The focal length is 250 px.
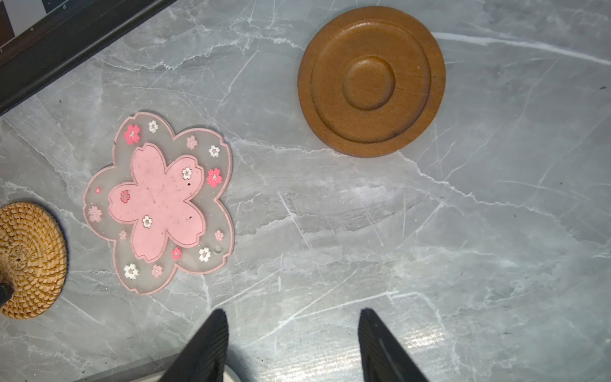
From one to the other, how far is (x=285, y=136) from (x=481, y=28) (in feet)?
0.56

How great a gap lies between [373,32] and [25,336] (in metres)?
0.42

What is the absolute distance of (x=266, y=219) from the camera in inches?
8.36

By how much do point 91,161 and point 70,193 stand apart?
38 millimetres

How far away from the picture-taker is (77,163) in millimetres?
233

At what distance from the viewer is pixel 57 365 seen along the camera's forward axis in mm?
237

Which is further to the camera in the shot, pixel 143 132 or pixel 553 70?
pixel 143 132

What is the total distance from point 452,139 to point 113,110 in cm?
30.2

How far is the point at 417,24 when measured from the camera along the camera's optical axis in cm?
18.8

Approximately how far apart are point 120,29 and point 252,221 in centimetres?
21.3

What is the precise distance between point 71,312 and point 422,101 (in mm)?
360

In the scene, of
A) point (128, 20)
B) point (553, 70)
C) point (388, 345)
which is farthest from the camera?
point (128, 20)

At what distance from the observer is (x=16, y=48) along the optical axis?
0.20 meters

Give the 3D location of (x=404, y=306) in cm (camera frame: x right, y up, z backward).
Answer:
(7.6, -8.3, -20.1)

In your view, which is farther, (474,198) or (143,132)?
(143,132)

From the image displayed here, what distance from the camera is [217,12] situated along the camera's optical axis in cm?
21.6

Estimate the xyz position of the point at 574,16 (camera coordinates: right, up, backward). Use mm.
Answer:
(194, 118, -186)

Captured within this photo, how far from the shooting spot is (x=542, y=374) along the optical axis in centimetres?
19.2

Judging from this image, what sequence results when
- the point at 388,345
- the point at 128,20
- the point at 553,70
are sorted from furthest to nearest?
the point at 128,20 → the point at 553,70 → the point at 388,345

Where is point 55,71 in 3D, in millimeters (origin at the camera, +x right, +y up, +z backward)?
(-248, 111, -230)

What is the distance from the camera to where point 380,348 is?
7.6 cm

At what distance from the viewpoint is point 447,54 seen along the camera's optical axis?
0.20 meters
